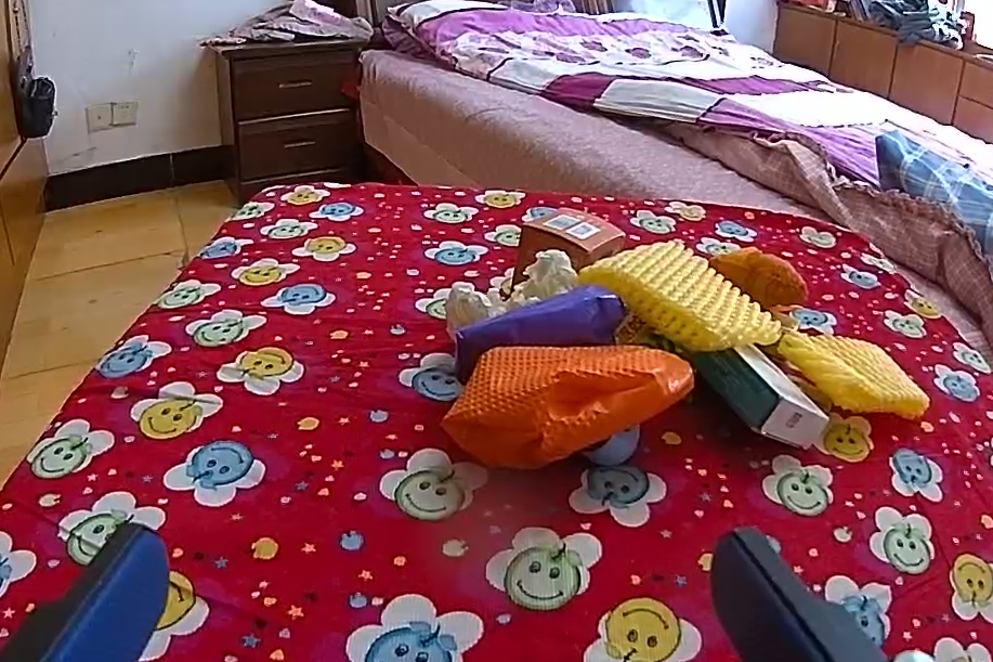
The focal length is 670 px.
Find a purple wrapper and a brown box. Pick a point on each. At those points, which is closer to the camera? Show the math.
Purple wrapper: pixel (539, 325), depth ≈ 27.6 cm
Brown box: pixel (566, 238), depth ≈ 34.1 cm
Comparison: 27.6 < 34.1
Answer: purple wrapper
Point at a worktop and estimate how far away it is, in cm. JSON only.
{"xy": [453, 656], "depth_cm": 18.9}
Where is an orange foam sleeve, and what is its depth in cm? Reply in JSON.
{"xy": [561, 401], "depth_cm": 23.7}
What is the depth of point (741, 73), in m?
1.866
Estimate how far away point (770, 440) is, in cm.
28.6
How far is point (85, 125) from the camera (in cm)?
194.5
